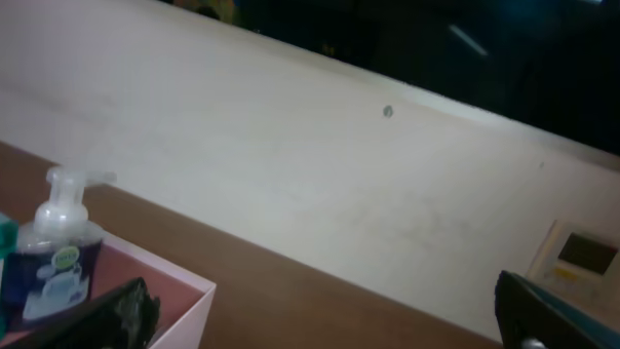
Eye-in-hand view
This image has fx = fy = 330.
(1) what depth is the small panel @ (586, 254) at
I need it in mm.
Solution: 580 mm
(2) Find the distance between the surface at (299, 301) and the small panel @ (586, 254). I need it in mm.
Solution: 511 mm
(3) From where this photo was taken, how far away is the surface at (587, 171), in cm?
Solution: 56.0 cm
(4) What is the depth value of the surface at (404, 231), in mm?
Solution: 628 mm
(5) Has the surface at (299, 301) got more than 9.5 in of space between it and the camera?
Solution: yes
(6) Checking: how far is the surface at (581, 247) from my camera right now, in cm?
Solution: 57.9 cm
